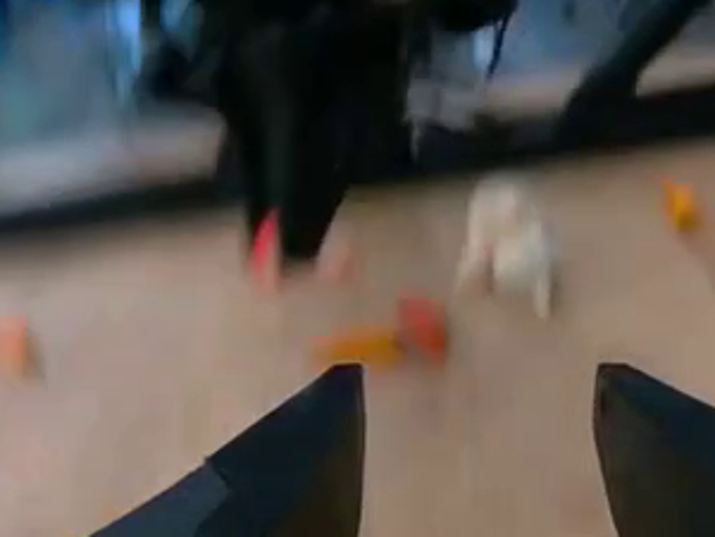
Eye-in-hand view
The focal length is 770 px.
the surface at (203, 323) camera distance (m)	0.451
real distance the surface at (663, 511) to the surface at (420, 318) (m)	0.319
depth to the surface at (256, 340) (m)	0.428
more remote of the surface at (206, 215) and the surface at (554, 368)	surface at (206, 215)
